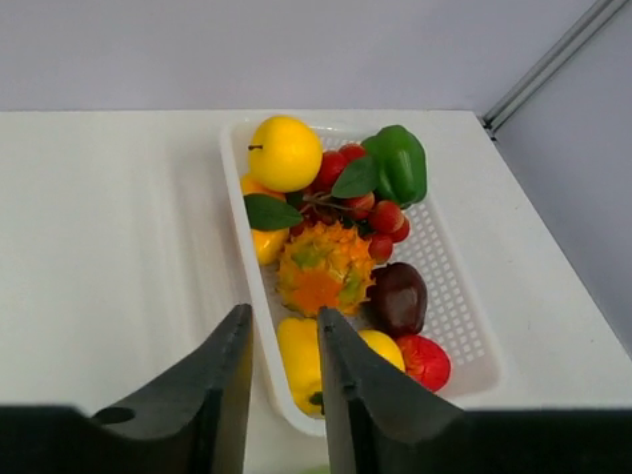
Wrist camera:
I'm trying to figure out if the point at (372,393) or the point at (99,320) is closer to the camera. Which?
the point at (372,393)
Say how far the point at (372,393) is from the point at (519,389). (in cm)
65.8 cm
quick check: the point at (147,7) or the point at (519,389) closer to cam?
the point at (147,7)
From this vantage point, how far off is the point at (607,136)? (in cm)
87.4 cm
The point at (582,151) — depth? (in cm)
91.0 cm
